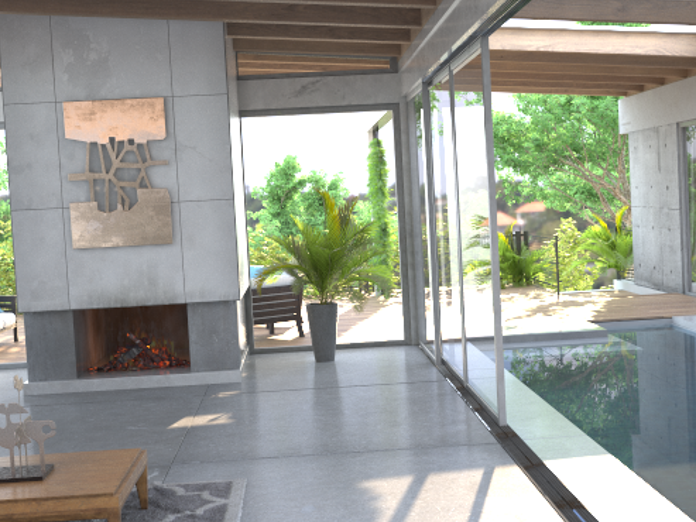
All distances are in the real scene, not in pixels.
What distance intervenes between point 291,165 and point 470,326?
171 inches

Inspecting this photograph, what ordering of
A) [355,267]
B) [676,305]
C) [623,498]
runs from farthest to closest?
[676,305]
[355,267]
[623,498]

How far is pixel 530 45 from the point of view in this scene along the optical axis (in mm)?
15104

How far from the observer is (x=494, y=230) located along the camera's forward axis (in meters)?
8.70

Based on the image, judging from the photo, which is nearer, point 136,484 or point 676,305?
point 136,484

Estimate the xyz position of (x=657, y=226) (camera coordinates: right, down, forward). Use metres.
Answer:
(4.73, -0.53, 19.07)

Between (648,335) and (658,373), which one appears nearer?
(658,373)

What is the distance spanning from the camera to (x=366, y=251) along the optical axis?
12.5 m

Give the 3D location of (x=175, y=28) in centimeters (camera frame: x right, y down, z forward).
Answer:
(-158, -213, 1154)

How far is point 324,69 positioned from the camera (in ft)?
45.1

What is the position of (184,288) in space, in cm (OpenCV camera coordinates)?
(-152, 26, 1166)

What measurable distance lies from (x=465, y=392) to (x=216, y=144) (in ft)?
10.9

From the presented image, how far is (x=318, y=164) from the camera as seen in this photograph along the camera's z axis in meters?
13.8

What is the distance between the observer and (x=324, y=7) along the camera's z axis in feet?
36.0

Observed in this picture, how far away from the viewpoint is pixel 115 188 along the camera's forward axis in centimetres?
1156

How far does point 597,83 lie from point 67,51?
414 inches

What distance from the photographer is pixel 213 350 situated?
38.8 feet

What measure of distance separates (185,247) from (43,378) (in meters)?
1.83

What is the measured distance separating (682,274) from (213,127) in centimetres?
890

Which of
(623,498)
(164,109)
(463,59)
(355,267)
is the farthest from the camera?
(355,267)

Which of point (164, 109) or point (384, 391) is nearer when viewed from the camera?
point (384, 391)

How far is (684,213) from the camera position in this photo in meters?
17.8

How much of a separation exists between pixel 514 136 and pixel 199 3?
41.5 ft
